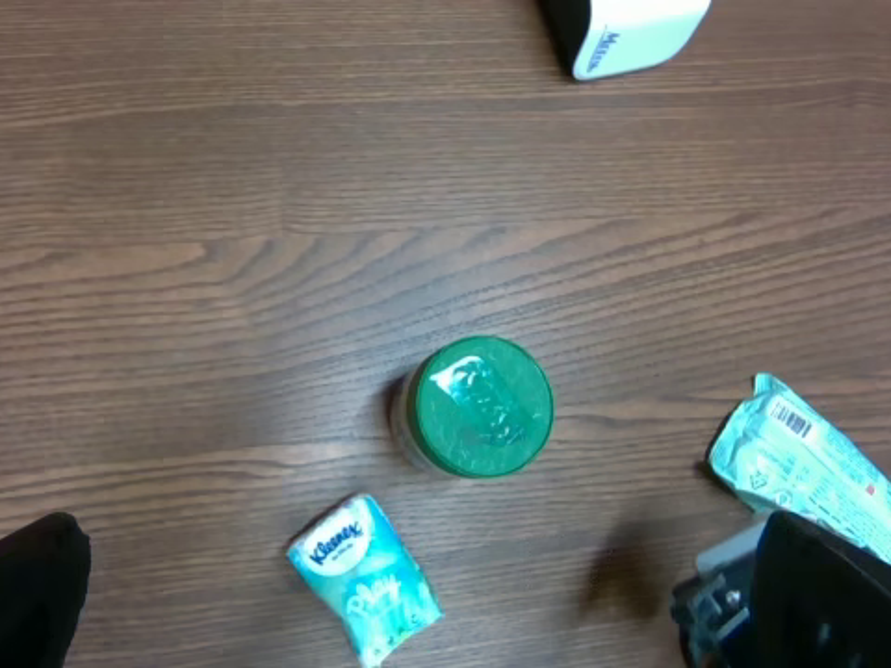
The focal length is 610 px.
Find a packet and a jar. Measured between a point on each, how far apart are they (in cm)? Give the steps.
Packet: at (791, 464), depth: about 35.5 cm
Jar: at (472, 405), depth: about 27.1 cm
Difference across the image: about 20.5 cm
Depth difference = 35.5 - 27.1 = 8.4 cm
Distance = sqrt(difference across the image^2 + depth difference^2) = sqrt(20.5^2 + 8.4^2) = 22.2 cm
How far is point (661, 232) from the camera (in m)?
0.403
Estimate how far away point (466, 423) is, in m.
0.270
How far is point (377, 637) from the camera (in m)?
0.295
